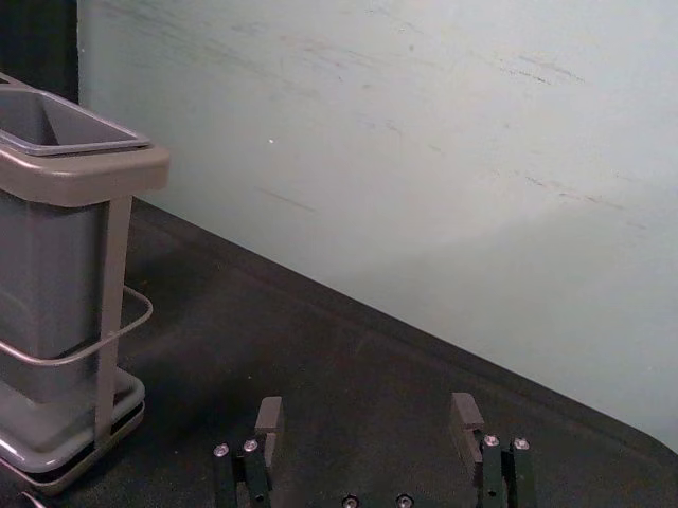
Estimate depth: the spot at (136, 155). Answer in centimetres. -> About 15.4 centimeters from the camera.
State how much farther from the camera the spot at (599, 39) is than the spot at (48, 470). Answer in centimetres. -> Just about 34.3 centimeters.
camera to the spot at (129, 257) distance pls
Answer in centimetres. -> Depth: 36.9 centimeters.
How far does the spot at (375, 465) lie from the point of view of this shot (centimetres)? -> It's 26.5 centimeters away.
Could you estimate how far the spot at (491, 329) is from the camera (centimetres)? -> Maybe 71.6 centimeters.
